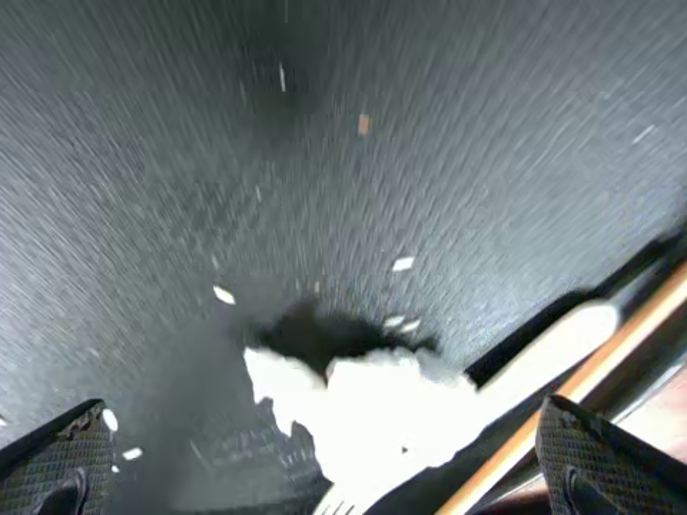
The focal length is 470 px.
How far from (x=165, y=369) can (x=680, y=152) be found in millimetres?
182

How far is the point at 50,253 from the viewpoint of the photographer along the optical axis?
0.127m

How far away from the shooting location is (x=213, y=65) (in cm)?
11.1

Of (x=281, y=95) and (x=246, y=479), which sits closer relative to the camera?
(x=281, y=95)

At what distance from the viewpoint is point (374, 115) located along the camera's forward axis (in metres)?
0.124

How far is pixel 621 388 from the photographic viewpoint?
18.4 centimetres

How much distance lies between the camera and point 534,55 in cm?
12.4

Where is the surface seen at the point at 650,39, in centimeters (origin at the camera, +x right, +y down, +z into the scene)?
(8.3, -5.9, 12.8)

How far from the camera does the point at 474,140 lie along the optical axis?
0.440ft

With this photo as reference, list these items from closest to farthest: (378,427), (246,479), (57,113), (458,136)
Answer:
(57,113) → (458,136) → (378,427) → (246,479)

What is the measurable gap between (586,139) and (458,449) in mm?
128

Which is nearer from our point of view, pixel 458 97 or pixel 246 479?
pixel 458 97

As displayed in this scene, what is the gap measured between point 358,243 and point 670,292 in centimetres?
11.5

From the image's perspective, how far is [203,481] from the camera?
0.193 meters

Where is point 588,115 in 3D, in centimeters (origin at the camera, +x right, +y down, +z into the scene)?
(7.1, -4.1, 13.6)

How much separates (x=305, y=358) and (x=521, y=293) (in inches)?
3.19

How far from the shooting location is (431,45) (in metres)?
0.118
